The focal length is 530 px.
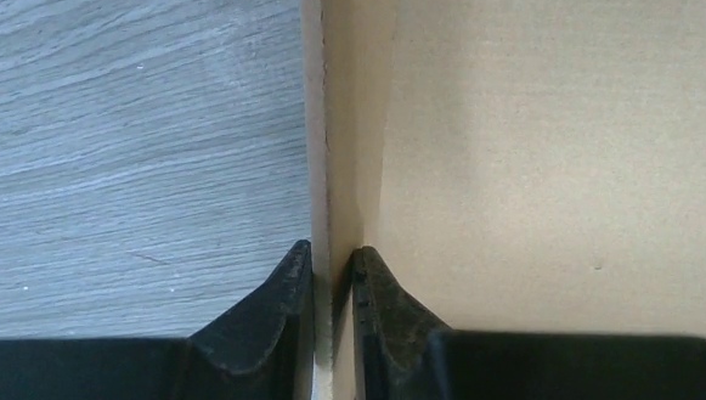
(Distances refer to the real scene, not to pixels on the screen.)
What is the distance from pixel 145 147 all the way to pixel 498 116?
115 mm

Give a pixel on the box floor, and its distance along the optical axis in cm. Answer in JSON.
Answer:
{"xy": [579, 113], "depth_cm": 15.2}

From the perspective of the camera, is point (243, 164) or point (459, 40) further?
point (243, 164)

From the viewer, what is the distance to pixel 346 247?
5.47 inches

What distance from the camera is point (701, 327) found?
194mm

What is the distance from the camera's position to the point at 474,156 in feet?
0.537

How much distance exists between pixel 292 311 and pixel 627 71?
114 millimetres

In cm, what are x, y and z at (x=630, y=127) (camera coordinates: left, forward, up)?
(-8.0, 15.3, 2.1)

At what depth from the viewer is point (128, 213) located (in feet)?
0.634

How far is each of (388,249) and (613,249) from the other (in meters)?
0.076

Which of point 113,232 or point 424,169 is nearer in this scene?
point 424,169

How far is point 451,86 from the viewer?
151mm

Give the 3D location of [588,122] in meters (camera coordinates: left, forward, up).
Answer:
(-0.068, 0.153, 0.023)

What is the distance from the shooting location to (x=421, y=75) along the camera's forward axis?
15.0 cm

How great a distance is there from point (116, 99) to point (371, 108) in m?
0.082

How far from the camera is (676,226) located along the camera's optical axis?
0.171 metres

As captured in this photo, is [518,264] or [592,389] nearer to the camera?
[592,389]

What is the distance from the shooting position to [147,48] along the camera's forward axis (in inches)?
6.07
